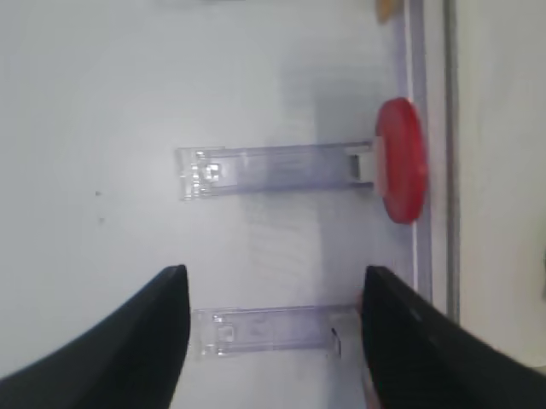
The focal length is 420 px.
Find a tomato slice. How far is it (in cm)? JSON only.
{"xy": [401, 170], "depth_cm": 25.2}
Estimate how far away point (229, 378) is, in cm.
33.7
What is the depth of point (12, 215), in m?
0.316
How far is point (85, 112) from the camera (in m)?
0.308
